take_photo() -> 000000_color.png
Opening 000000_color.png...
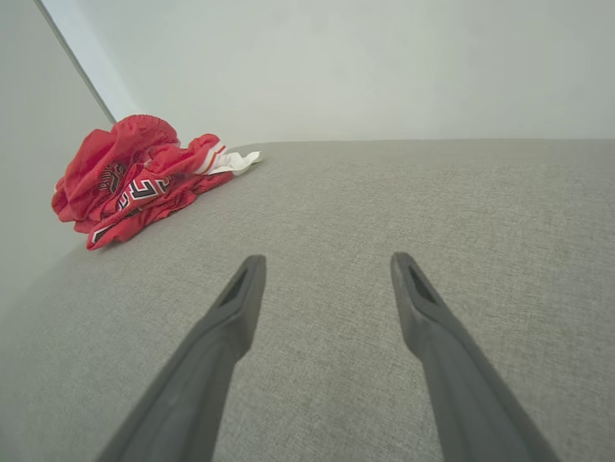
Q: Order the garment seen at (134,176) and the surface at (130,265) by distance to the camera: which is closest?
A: surface at (130,265)
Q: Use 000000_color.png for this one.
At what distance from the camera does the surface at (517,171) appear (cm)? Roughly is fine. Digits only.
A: 26
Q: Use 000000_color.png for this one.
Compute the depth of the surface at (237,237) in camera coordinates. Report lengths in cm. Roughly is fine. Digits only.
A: 31
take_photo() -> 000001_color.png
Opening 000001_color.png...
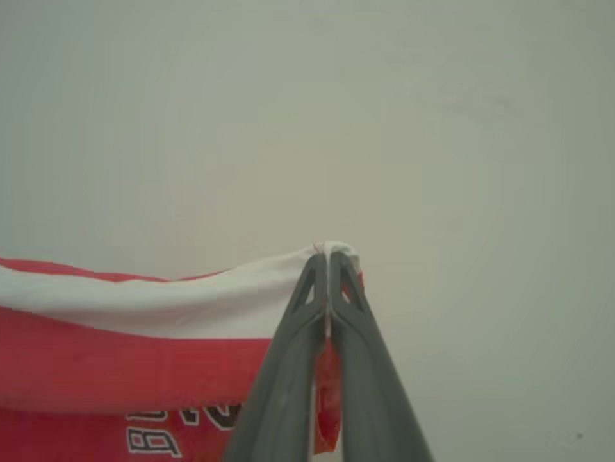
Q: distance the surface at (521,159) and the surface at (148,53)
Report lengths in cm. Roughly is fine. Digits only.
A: 43
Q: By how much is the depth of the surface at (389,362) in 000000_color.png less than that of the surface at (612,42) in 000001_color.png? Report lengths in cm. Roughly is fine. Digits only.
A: 13
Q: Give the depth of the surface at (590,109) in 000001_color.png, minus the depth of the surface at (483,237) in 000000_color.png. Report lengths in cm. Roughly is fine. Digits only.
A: 9
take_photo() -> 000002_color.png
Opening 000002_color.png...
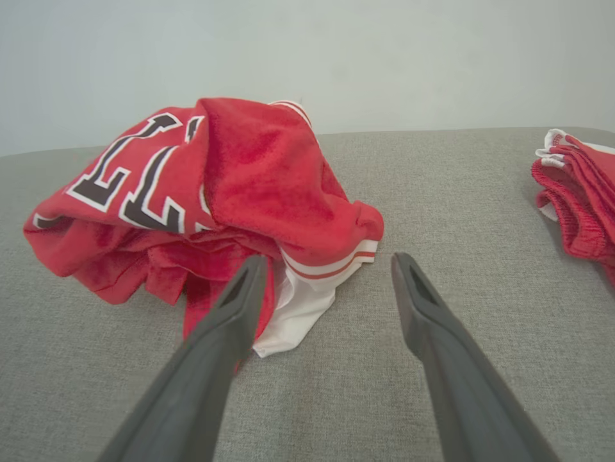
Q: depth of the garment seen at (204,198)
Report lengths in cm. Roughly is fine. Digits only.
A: 14
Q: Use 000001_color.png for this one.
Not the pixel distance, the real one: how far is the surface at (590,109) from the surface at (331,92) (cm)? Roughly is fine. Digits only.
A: 27
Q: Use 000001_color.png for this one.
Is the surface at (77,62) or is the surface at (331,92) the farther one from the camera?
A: surface at (77,62)
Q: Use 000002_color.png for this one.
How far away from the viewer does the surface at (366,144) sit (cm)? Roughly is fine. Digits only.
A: 39
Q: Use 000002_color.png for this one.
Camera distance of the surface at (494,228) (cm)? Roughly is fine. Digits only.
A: 24
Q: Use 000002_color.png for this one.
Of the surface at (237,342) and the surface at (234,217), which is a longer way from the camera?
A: surface at (234,217)
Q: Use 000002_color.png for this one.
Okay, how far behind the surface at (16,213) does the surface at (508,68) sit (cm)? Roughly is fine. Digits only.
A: 13
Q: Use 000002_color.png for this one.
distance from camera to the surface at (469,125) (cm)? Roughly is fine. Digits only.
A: 55
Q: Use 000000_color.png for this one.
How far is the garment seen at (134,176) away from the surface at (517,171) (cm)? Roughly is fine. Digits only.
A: 42
